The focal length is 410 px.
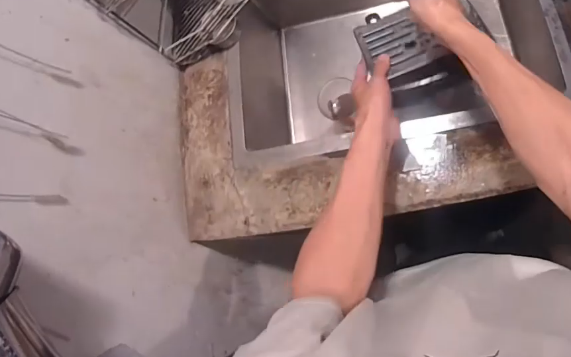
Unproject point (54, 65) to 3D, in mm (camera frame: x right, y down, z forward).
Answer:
(-319, -135, 469)

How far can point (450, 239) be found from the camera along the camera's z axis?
1240 mm

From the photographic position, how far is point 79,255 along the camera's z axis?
0.49m

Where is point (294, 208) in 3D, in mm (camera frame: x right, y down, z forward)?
(14, 48, 662)

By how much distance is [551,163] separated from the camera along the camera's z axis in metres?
0.31

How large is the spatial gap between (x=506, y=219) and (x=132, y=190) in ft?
3.71

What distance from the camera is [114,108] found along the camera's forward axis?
0.59 metres

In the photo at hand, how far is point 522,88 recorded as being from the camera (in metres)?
0.34

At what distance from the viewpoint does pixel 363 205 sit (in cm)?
46.5

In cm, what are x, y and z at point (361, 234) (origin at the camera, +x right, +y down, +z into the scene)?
(8.3, 6.4, 44.7)

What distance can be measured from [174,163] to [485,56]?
553 millimetres

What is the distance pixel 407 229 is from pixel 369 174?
0.86 meters

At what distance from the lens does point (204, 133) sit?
742 millimetres

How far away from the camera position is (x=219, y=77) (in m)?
0.74

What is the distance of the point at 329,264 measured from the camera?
425 millimetres
